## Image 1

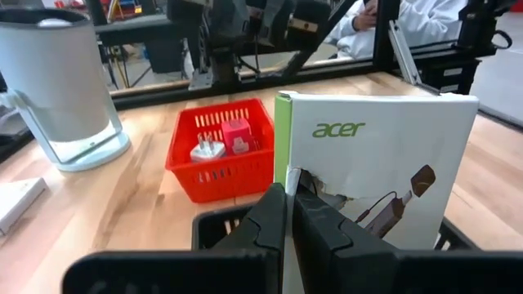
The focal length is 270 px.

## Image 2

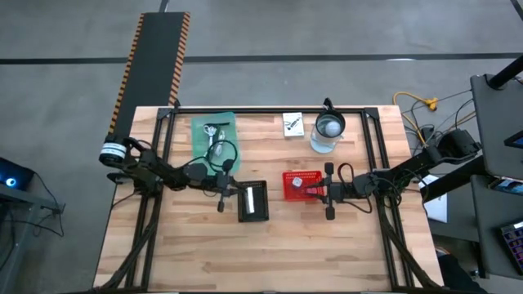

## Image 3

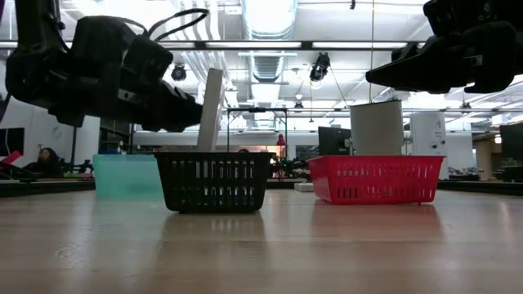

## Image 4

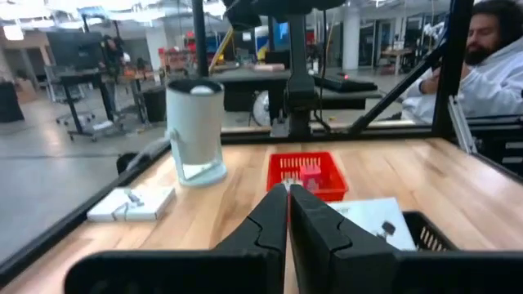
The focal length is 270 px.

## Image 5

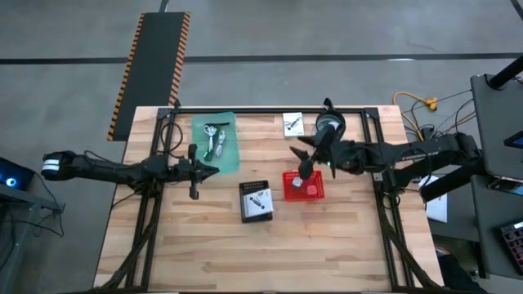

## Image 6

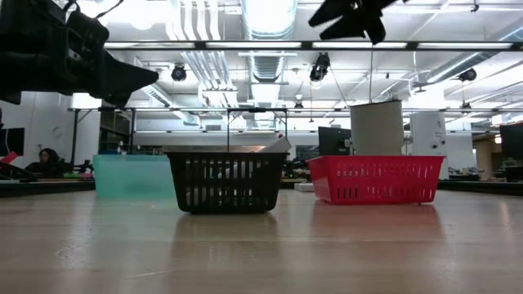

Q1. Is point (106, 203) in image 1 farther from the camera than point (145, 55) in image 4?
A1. no

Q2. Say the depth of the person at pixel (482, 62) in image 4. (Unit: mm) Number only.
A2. 1273

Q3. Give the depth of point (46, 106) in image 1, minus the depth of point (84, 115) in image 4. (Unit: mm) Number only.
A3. -3467

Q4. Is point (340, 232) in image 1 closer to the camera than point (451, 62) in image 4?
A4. yes

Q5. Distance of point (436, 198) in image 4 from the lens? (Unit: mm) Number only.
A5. 418

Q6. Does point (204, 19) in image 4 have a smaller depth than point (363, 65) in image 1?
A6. no

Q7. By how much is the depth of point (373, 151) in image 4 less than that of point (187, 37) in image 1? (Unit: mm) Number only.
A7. 245

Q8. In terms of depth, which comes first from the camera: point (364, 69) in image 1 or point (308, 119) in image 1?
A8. point (308, 119) in image 1

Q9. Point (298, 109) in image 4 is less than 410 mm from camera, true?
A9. no

